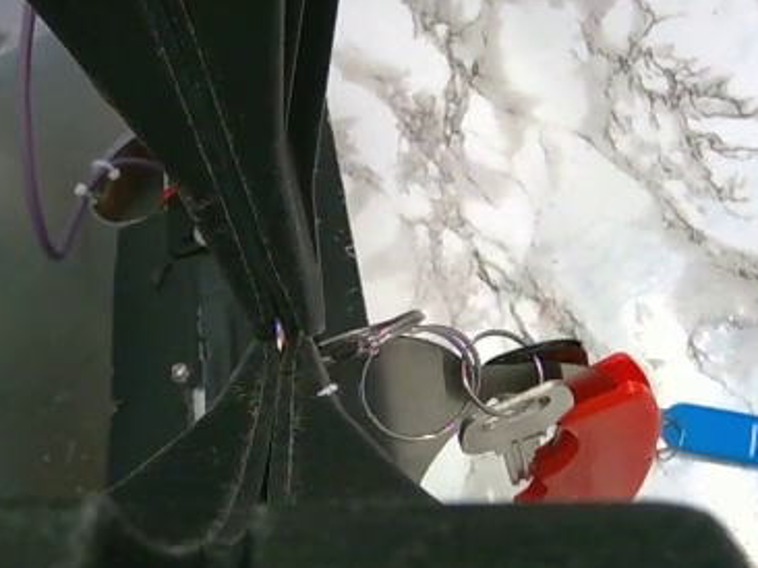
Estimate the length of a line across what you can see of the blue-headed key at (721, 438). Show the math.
Real size ≈ 2.3 cm
Edges: (718, 461), (727, 408)
Size in pixels = √((727 − 718)² + (461 − 408)²) = 54 px
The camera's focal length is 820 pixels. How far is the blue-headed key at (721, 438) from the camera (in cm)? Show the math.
Distance = focal length × real size / size in pixels = 820 × 2.3 / 54 = 34.9 cm
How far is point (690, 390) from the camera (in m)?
0.356
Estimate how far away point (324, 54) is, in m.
0.159
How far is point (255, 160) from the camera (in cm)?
12.3
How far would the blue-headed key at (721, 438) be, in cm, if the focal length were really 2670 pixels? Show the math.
Distance = focal length × real size / size in pixels = 2670 × 2.3 / 54 = 113.7 cm
